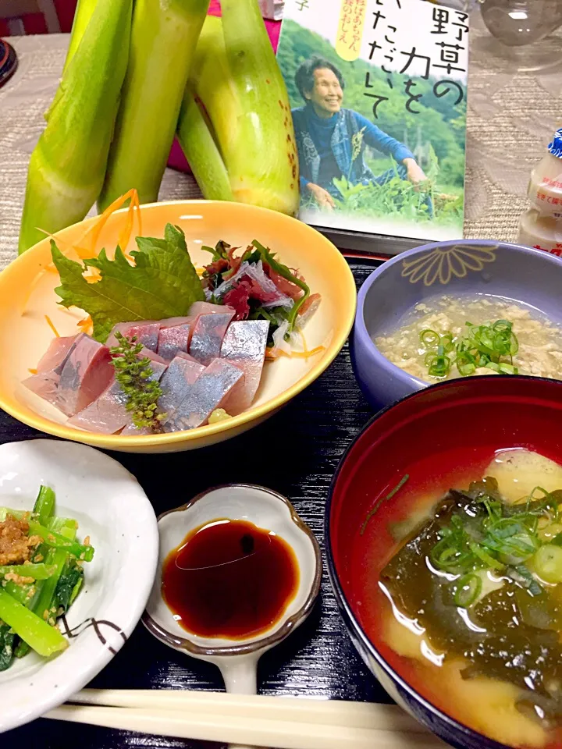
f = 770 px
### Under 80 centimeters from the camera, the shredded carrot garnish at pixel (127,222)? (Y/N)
Y

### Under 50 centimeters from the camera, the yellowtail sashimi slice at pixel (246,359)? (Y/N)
Y

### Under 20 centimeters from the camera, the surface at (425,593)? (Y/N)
N

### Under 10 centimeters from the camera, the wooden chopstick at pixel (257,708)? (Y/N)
N

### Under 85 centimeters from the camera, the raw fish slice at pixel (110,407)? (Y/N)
Y

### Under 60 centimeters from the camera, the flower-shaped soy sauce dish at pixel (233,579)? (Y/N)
Y

